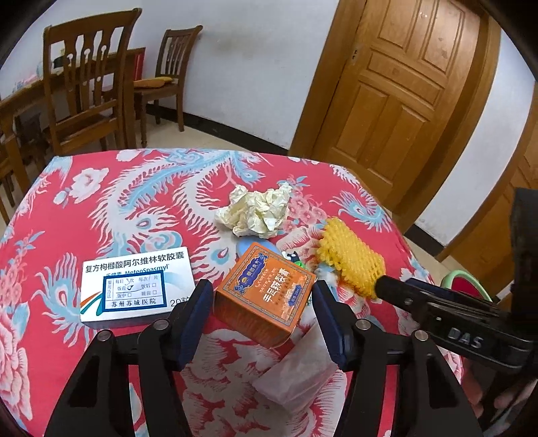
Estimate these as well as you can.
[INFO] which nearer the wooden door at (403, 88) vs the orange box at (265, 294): orange box
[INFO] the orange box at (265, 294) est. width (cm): 4.7
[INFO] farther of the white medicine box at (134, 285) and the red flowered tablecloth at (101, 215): red flowered tablecloth
